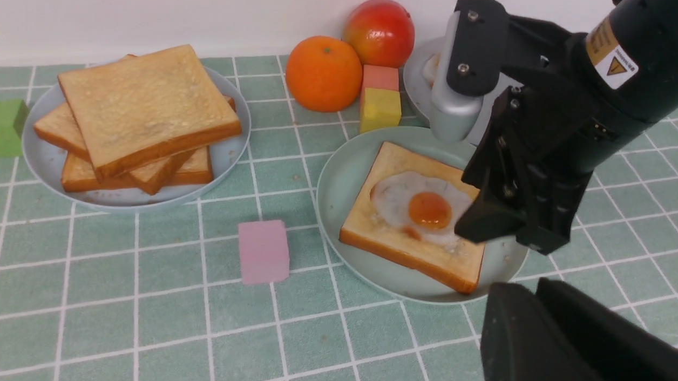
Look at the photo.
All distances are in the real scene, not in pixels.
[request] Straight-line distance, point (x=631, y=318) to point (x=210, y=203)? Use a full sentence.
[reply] A straight line from point (x=631, y=318) to point (x=210, y=203) would be 37.1 cm long.
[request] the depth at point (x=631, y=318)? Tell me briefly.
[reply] The range from the camera to point (x=631, y=318) is 40.7 cm.
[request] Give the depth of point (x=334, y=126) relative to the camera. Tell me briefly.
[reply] Point (x=334, y=126) has a depth from the camera of 50.6 cm.
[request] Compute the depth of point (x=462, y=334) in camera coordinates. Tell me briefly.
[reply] Point (x=462, y=334) sits 38.0 cm from the camera.
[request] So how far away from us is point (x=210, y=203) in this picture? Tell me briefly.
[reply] The picture puts point (x=210, y=203) at a depth of 42.8 cm.
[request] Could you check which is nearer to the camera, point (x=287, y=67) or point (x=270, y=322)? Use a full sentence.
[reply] When point (x=287, y=67) and point (x=270, y=322) are compared by distance to the camera, the closer is point (x=270, y=322).
